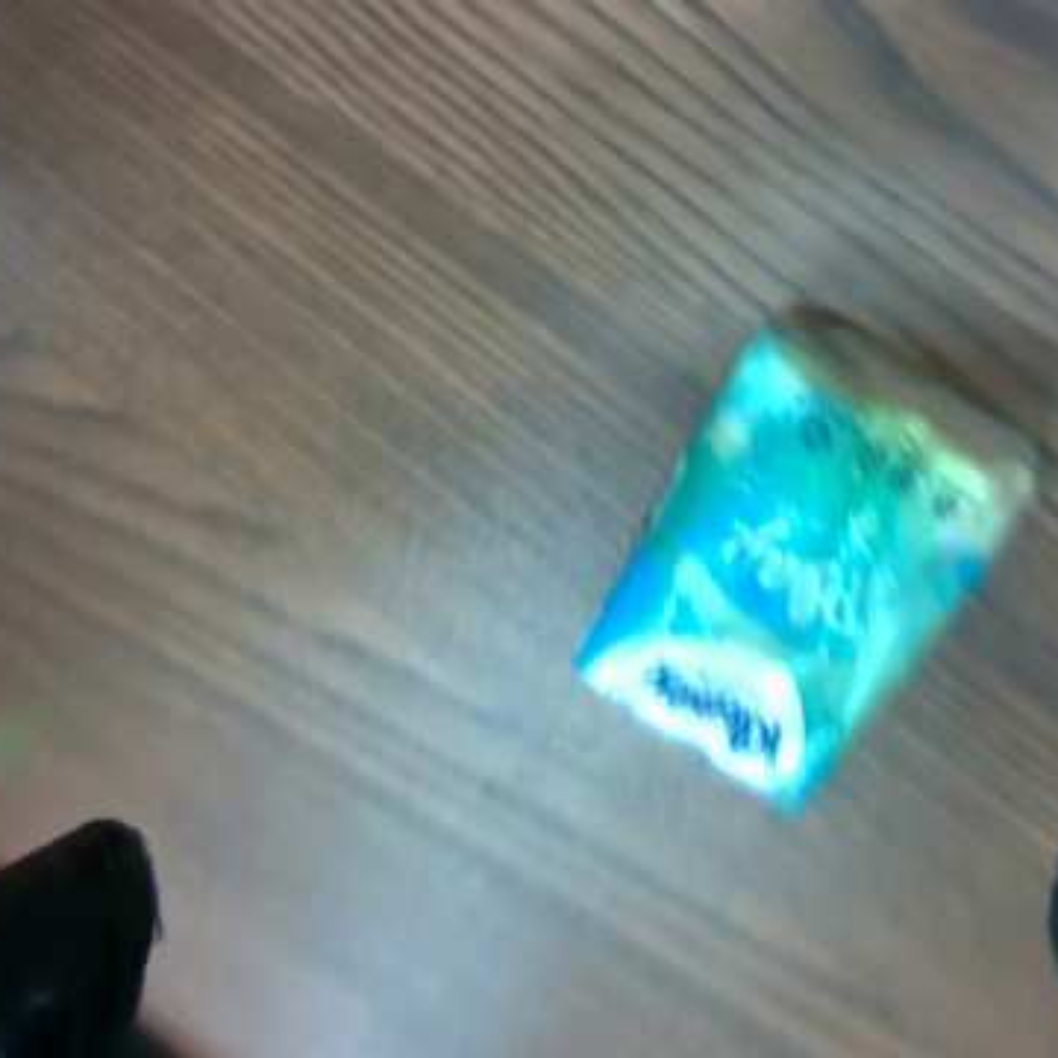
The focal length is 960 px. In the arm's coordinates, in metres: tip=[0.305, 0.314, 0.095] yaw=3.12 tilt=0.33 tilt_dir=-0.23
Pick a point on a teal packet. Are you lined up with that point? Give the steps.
Teal packet: pixel (847, 495)
Going straight down, the gripper lands at: (744, 595)
Error right in the image ~ 0.015 m
Error up in the image ~ 0.018 m
Image right, in the arm's axes = (cos(yaw), sin(yaw)) = (cos(3.12), sin(3.12)) = (-1.000, 0.022)
Image up, in the arm's axes = (-sin(yaw), cos(yaw)) = (-0.022, -1.000)
Move = error right * image right + error up * image up = 0.015 * (-1.000, 0.022) + 0.018 * (-0.022, -1.000) = (-0.015, -0.018) m
Goal = tip + move = (0.305, 0.314) + (-0.015, -0.018) = (0.290, 0.296) m
Distance to move = sqrt((-0.015)**2 + (-0.018)**2) = 0.023 m
Lined up (within 0.02 m)? 0.023 >= 0.02, so no
